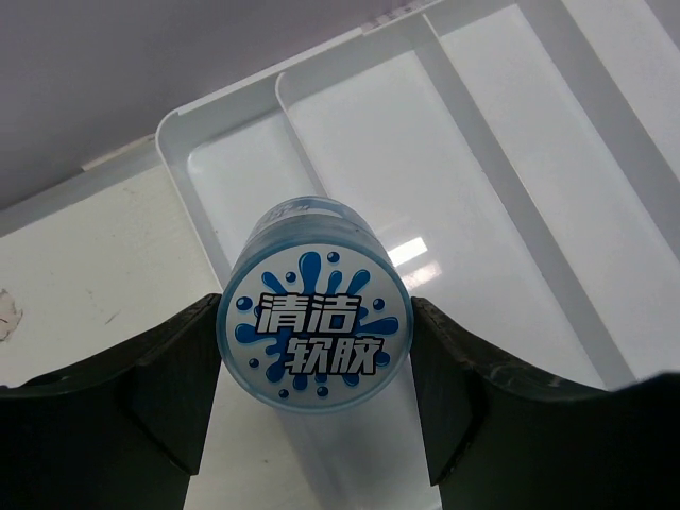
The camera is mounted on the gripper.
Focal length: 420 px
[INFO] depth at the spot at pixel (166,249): 26.5 cm
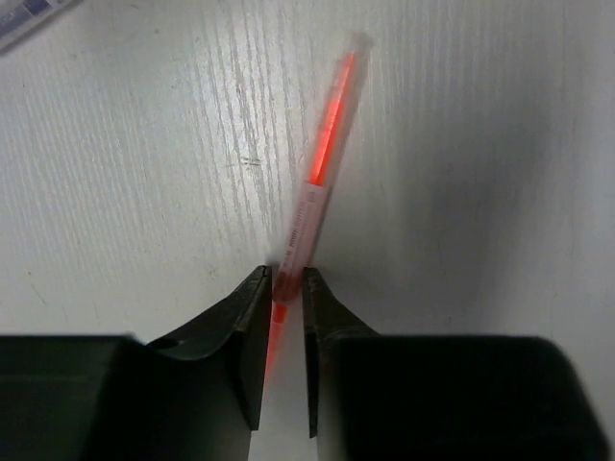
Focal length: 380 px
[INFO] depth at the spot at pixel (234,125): 14.0 cm
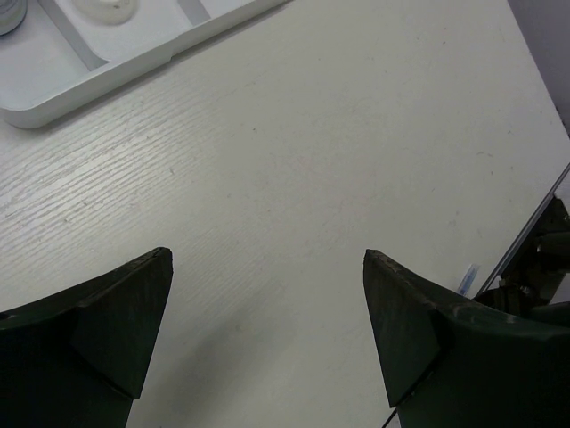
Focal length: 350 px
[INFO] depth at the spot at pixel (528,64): 57.0 cm
